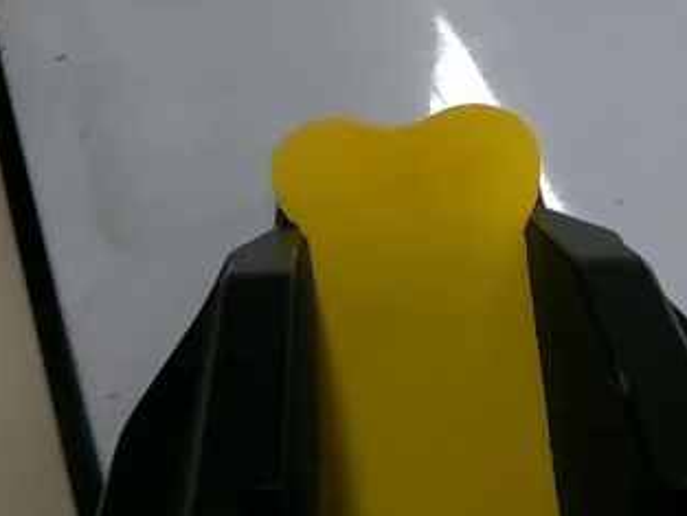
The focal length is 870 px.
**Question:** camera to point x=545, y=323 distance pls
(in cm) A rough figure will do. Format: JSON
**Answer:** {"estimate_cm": 9}

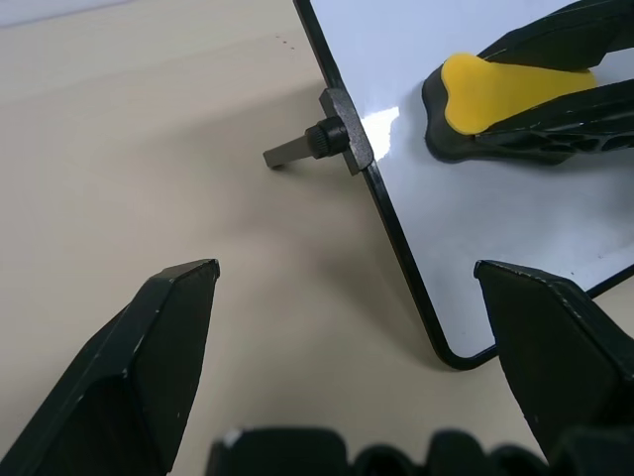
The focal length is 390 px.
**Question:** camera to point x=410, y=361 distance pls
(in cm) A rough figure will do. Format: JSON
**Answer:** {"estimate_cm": 17}

